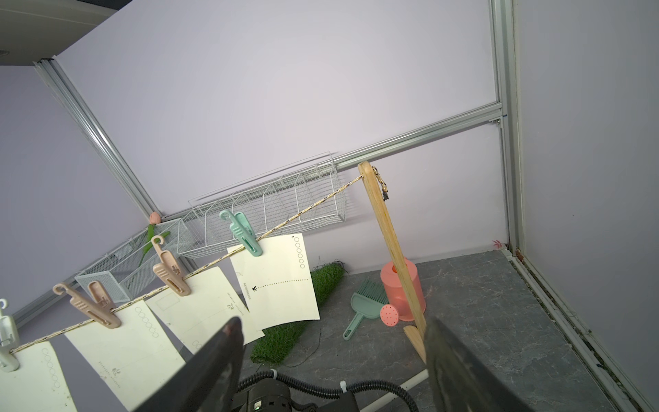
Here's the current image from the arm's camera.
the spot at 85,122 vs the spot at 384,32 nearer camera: the spot at 384,32
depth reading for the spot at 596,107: 33.9 cm
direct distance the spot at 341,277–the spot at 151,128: 79.4 cm
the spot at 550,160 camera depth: 45.9 cm
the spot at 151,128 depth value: 76.1 cm
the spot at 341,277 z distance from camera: 82.8 cm
